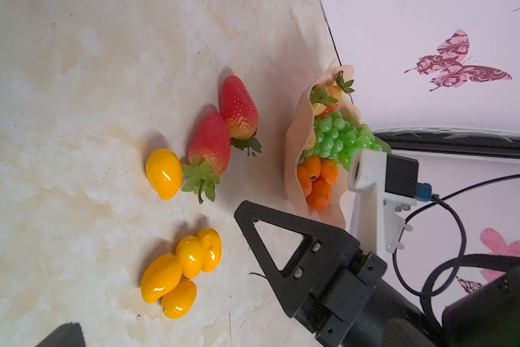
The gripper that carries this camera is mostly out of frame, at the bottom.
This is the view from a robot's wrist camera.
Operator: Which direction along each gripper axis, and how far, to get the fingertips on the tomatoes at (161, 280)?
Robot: left 52 millimeters, down 97 millimeters, forward 118 millimeters
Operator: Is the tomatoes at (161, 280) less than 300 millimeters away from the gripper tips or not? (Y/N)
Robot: Y
